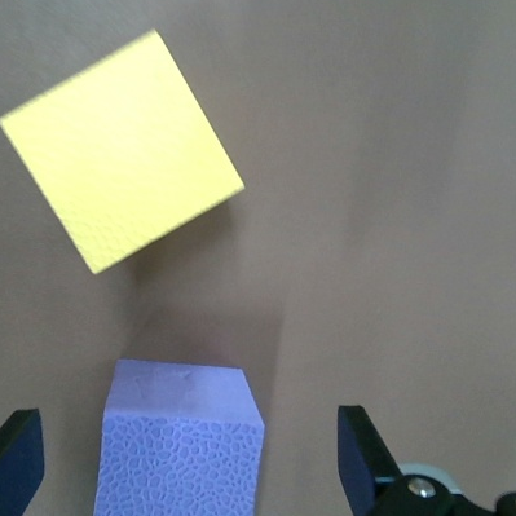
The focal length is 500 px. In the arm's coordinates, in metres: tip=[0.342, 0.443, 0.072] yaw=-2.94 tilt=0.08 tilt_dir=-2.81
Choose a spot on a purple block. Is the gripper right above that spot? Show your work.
Purple block: pixel (184, 424)
Spot straight below the gripper: (186, 340)
Error right in the picture ≈ -0.002 m
Error up in the picture ≈ -0.011 m
Picture right, in the arm's axes = (cos(yaw), sin(yaw)) = (cos(-2.94), sin(-2.94)) = (-0.980, -0.200)
Picture up, in the arm's axes = (-sin(yaw), cos(yaw)) = (0.200, -0.980)
Move = error right · picture right + error up · picture up = -0.002 · (-0.980, -0.200) + (-0.011) · (0.200, -0.980) = (0.000, 0.011) m
Target = tip + move = (0.342, 0.443) + (0.000, 0.011) = (0.342, 0.454) m
Length of the move = √(0.000² + 0.011²) = 0.011 m
Lined up (within 0.02 m)? 0.011 < 0.02, so yes
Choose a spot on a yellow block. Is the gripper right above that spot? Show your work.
Yellow block: pixel (120, 148)
Spot straight below the gripper: (186, 340)
Error right in the picture ≈ -0.023 m
Error up in the picture ≈ 0.088 m
Picture right, in the arm's axes = (cos(yaw), sin(yaw)) = (cos(-2.94), sin(-2.94)) = (-0.980, -0.200)
Picture up, in the arm's axes = (-sin(yaw), cos(yaw)) = (0.200, -0.980)
Move = error right · picture right + error up · picture up = -0.023 · (-0.980, -0.200) + 0.088 · (0.200, -0.980) = (0.040, -0.082) m
Target = tip + move = (0.342, 0.443) + (0.040, -0.082) = (0.382, 0.361) m
Length of the move = √(0.040² + (-0.082)²) = 0.091 m
Lined up (within 0.02 m)? 0.091 ≥ 0.02, so no
